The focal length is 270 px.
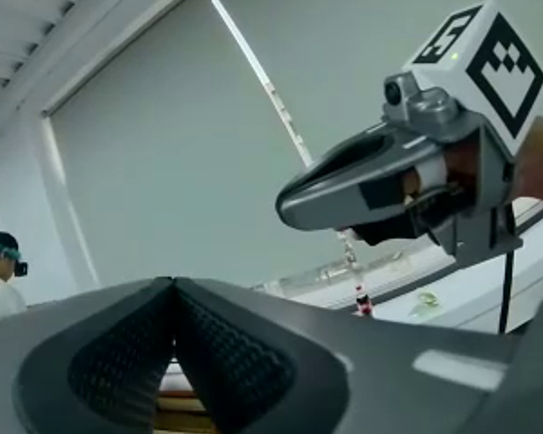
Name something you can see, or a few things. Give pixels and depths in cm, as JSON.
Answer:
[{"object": "roller blind", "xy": [328, 55], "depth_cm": 132.7}]

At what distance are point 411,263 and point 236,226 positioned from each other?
1.033 m

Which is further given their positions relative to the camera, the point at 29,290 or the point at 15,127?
the point at 29,290

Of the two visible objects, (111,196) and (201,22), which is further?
(111,196)

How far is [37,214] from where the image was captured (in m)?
1.693

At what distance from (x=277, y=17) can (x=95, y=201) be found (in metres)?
1.804

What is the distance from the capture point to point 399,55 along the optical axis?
127.8cm

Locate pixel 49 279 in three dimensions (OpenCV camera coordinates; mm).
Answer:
(-1735, 624, 1787)

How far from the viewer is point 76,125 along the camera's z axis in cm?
168.2

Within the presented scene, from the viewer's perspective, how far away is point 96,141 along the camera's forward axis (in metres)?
1.670

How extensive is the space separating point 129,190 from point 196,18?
1.252 metres

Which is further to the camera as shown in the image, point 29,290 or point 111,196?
point 29,290

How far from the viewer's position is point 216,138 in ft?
4.948

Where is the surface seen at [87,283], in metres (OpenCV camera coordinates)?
(-1.354, 0.586, 1.817)

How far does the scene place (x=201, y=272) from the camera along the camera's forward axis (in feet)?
5.561

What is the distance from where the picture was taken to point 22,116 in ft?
5.116

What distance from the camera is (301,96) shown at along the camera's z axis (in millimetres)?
1397

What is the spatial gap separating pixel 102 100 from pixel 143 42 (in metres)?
0.548
